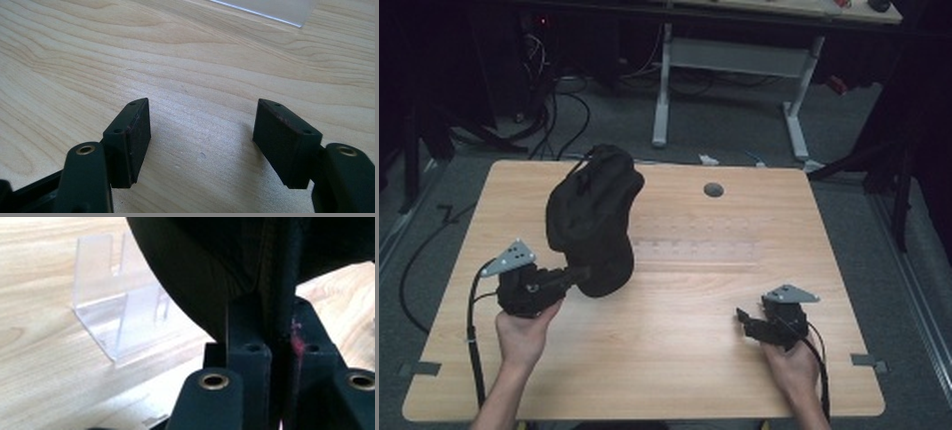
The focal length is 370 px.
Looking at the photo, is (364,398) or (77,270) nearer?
(364,398)

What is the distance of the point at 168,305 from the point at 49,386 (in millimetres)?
97

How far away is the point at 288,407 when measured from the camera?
0.084 meters

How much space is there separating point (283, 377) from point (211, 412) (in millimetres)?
30

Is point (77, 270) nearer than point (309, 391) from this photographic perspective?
No

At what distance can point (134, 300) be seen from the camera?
24.9 centimetres

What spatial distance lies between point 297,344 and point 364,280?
488 mm

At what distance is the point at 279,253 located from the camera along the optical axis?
7.7 centimetres

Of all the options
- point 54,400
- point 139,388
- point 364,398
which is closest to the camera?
point 364,398

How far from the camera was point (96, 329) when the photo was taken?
0.303 m

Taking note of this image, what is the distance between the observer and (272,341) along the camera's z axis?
85 millimetres

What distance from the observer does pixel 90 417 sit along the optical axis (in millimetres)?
248

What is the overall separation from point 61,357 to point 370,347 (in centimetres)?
30.9

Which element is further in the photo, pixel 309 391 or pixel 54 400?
pixel 54 400

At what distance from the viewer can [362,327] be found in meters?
0.410

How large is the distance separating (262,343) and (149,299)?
18.4 centimetres

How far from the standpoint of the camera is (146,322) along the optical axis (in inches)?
10.86

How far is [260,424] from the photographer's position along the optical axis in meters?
0.083

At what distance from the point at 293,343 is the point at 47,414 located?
0.201 meters

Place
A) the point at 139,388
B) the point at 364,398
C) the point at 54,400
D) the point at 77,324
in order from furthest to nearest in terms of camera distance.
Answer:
1. the point at 77,324
2. the point at 139,388
3. the point at 54,400
4. the point at 364,398

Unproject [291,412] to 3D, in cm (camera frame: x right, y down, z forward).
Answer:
(2.4, 2.0, 8.2)

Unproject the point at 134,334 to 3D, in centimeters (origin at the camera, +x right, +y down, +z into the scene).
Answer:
(-3.8, 0.8, 27.8)

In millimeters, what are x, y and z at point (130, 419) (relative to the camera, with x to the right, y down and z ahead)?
(-37, 63, 254)
